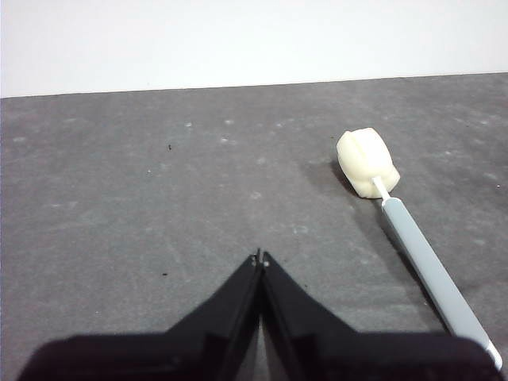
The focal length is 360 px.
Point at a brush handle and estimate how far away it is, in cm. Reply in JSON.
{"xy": [461, 321], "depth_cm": 24.5}
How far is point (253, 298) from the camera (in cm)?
10.6
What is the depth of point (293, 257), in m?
0.31
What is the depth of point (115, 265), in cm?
30.5
